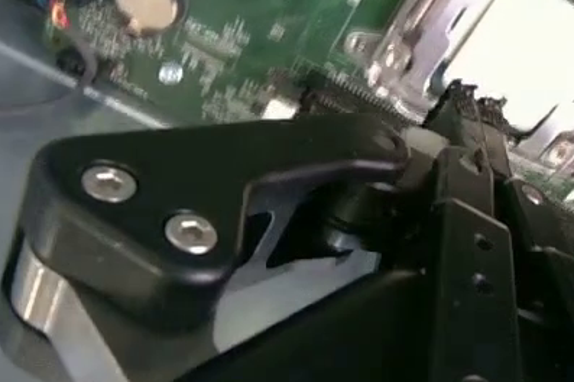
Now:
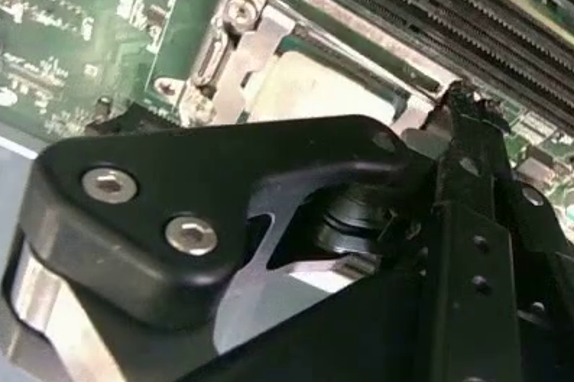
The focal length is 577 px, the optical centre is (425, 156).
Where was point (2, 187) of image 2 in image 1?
hidden
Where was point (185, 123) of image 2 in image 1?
[370, 85]
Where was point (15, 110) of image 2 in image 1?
[174, 91]
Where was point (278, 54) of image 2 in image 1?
out of view
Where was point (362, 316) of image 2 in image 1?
on the gripper
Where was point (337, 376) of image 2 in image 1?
on the gripper
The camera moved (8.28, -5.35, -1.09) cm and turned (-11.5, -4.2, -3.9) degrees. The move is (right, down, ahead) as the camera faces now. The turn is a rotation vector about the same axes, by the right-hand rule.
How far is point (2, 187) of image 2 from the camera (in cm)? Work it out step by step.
Same point in image 1: hidden, so can't triangulate
Depth by eye ≈ 21.0 cm
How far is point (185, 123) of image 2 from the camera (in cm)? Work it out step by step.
Same point in image 1: (370, 85)
Lens distortion: small
Corrected for the turn = (370, 85) rotated by (11.5, 4.2, 3.9) degrees = (420, -39)
Disparity in x = 420 − 185 = 235 px
Pixels from centre = 420 − 425 = -5 px
Depth = (focal length × move right − pixels from centre × move ahead) / disparity = (577 × 8.28 − (-5) × (-1.09)) / 235 = (4777.56 − 5.45) / 235 = 4772.11 / 235 = 20.3 cm
